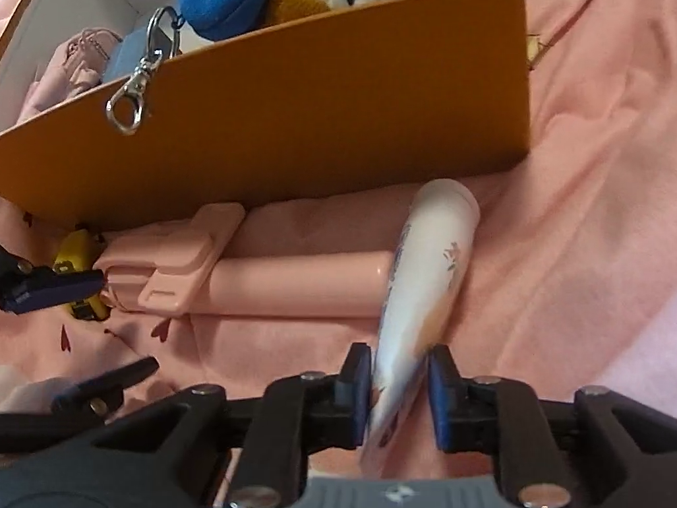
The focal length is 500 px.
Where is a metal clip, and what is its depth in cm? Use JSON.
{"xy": [136, 92], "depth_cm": 13.9}
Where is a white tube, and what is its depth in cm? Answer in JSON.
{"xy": [426, 286], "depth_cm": 15.3}
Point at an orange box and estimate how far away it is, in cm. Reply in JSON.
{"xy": [344, 125], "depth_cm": 19.4}
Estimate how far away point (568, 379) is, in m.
0.15
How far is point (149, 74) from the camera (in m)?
0.14
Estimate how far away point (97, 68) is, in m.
0.25
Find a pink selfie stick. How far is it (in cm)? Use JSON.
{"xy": [278, 280], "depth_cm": 21.4}
